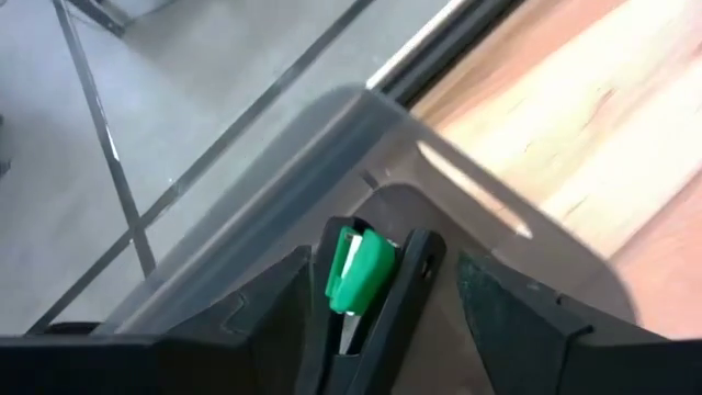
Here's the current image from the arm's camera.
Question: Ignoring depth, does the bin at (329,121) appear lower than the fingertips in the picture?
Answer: No.

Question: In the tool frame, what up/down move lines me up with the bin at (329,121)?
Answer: Go 2.7 centimeters up.

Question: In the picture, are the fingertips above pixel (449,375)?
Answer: Yes.

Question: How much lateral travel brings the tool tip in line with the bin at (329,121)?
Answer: Around 2.5 centimeters left.

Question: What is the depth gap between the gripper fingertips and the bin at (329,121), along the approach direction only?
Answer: I'd say 11.7 centimeters.

